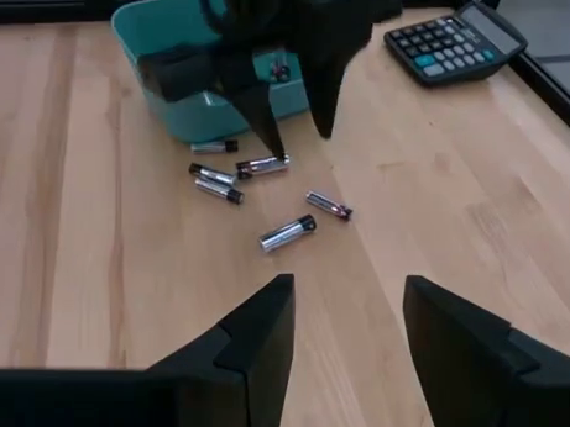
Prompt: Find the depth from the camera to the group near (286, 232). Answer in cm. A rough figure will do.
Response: ~33 centimetres.

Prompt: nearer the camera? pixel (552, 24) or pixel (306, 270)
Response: Pixel (306, 270).

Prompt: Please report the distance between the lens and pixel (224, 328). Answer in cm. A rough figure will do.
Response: ~7 centimetres.

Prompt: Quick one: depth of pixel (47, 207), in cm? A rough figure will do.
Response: ~34 centimetres.

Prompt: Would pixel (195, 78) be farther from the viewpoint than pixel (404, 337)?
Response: No.

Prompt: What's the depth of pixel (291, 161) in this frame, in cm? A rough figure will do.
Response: ~39 centimetres.

